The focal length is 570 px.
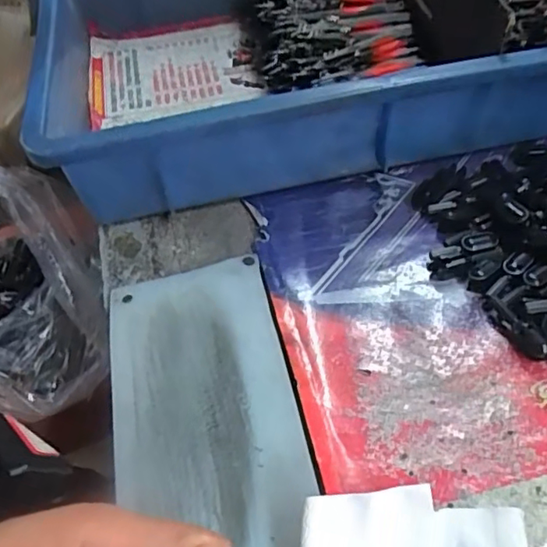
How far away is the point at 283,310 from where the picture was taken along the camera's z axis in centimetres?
33.3

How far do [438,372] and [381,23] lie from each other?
0.939 feet

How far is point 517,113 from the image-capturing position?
0.390m

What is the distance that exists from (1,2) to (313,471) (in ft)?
4.049

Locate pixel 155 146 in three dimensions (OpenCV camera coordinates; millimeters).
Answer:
(-70, -76, 352)

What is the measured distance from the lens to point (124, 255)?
0.385 m

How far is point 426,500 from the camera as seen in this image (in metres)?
0.234

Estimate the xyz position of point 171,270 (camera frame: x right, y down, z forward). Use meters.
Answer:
(-0.064, -0.001, 0.369)

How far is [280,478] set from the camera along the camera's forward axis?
0.269 m

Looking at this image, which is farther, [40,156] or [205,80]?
[205,80]

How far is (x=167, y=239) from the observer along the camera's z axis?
391 mm

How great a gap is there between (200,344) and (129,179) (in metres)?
0.122

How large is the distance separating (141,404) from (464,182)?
0.825ft

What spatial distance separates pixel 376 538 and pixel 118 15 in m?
0.525

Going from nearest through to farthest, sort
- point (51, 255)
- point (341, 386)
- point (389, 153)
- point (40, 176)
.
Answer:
point (341, 386) → point (389, 153) → point (51, 255) → point (40, 176)

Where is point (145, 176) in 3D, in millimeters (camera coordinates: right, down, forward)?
(-81, -62, 373)

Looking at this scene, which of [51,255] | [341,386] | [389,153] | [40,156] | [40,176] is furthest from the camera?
[40,176]

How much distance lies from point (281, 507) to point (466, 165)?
0.894 ft

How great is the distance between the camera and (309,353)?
0.317m

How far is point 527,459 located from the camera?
10.58 inches

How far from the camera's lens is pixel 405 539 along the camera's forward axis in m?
0.232

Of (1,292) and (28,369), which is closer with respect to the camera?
(28,369)

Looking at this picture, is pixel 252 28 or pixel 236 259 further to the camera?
pixel 252 28
